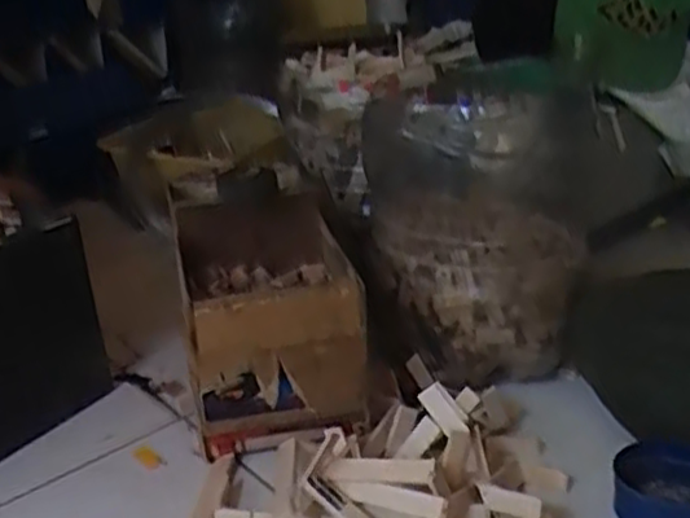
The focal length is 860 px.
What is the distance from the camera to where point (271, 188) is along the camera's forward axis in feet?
2.826

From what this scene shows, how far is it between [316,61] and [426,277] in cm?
32.9

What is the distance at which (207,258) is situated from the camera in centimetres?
88.4

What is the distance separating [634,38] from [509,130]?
375 mm

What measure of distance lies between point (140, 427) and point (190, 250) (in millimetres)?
184

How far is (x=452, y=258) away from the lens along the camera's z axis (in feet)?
2.752

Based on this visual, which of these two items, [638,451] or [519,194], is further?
[519,194]

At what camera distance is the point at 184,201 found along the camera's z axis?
2.759 feet

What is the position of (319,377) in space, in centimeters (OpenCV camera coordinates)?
(-2.3, 10.6, 77.4)

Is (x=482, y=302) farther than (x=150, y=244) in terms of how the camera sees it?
No

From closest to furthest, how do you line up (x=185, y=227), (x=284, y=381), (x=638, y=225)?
(x=284, y=381) < (x=185, y=227) < (x=638, y=225)

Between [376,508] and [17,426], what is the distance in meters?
0.373

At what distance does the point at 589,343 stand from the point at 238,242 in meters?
0.365

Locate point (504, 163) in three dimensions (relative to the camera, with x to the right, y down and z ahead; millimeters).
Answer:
(152, -91, 830)

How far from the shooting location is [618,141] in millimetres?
1095

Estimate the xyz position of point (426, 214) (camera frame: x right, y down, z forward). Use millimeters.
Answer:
(85, -46, 899)

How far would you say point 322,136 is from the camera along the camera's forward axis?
3.228 ft

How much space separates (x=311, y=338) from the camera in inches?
29.41

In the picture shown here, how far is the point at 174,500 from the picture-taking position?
758 millimetres

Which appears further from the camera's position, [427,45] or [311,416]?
[427,45]

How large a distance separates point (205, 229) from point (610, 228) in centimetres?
62.4

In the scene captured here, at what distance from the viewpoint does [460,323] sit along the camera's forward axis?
2.734 ft

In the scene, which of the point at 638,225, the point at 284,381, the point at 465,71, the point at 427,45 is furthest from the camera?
the point at 638,225
